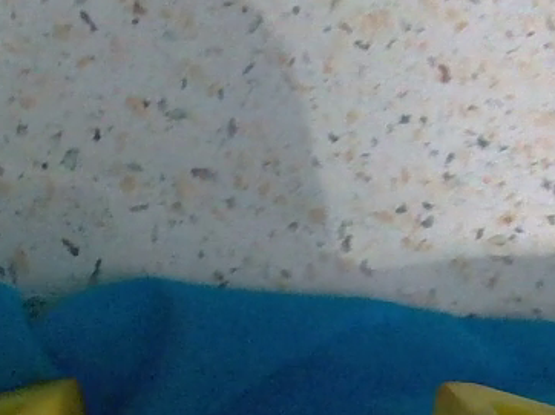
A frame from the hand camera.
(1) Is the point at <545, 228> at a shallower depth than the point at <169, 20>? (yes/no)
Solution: no
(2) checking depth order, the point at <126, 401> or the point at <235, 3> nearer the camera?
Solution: point at <126, 401>
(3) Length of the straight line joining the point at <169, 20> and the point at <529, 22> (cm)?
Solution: 9
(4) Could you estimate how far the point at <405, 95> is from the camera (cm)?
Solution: 13
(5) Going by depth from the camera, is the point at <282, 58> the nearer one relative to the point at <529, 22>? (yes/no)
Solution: yes
